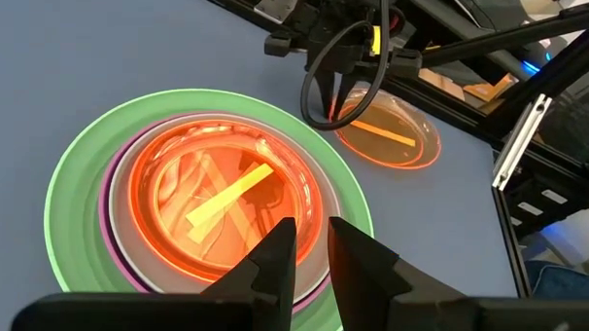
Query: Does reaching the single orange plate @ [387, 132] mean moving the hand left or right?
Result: Right
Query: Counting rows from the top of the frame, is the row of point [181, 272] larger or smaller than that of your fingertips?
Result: Larger
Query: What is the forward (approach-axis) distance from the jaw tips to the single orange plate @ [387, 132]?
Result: 34.6 cm
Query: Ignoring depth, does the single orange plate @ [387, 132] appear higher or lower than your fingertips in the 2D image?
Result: Higher
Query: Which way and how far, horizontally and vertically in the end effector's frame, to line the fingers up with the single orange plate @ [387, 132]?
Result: Right: 14.0 cm, down: 4.2 cm
